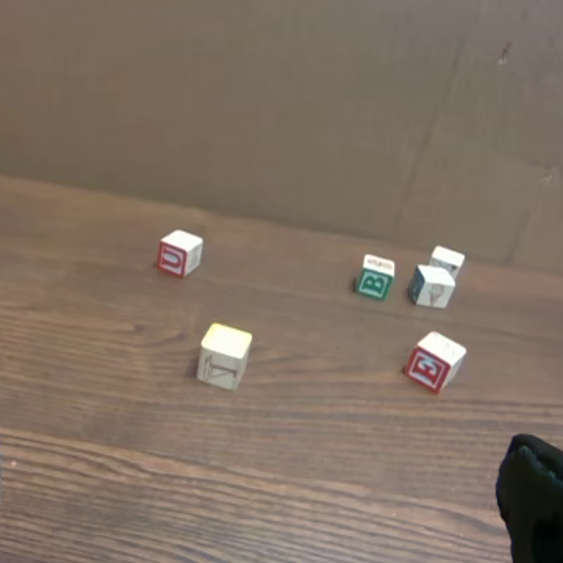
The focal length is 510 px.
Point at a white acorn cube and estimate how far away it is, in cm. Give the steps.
Position in the image: (229, 341)
Opposite edges: (215, 385), (231, 329)
Apparent size = √((231 - 215)² + (385 - 329)²) = 58 px
Real size ≈ 4.0 cm
Depth = focal length · real size / apparent size = 510 · 4.0 / 58 = 35.2 cm
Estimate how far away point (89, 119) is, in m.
0.61
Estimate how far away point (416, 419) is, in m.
0.36
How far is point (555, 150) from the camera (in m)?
0.56
